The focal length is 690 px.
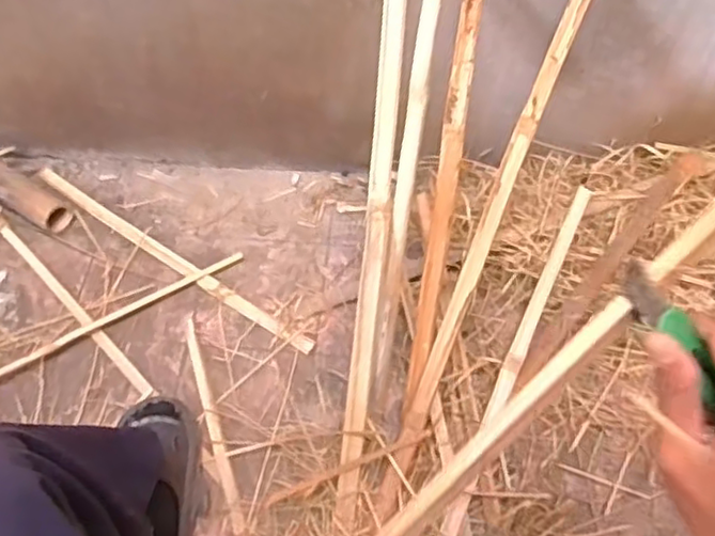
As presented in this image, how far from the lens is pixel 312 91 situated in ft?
3.517

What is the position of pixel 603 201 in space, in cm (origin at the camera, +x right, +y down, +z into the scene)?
(38.6, -10.8, 109.5)

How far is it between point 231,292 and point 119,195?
0.991ft

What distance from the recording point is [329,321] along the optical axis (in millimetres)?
1094

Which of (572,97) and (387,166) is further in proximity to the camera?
(572,97)

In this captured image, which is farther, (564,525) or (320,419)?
(320,419)

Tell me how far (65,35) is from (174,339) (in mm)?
491

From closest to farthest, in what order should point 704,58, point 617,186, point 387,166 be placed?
point 387,166 < point 704,58 < point 617,186

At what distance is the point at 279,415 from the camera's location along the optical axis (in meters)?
1.031

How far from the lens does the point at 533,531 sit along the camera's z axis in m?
0.919

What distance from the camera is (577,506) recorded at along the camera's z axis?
93.2 centimetres

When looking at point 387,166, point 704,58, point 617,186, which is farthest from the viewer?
point 617,186

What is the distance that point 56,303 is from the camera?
113.3cm

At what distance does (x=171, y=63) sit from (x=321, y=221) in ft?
1.177

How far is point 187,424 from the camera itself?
39.85 inches

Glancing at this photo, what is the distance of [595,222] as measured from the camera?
1.089m

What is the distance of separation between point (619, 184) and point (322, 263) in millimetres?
492

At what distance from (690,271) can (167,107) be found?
854 millimetres

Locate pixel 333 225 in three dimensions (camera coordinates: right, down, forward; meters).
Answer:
(-0.041, -0.075, 1.194)

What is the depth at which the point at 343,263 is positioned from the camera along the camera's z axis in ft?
3.800

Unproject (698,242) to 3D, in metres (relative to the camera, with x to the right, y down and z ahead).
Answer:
(0.188, -0.015, 0.387)

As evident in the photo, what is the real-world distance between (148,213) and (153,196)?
3.7cm

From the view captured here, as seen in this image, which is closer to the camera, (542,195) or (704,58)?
(704,58)
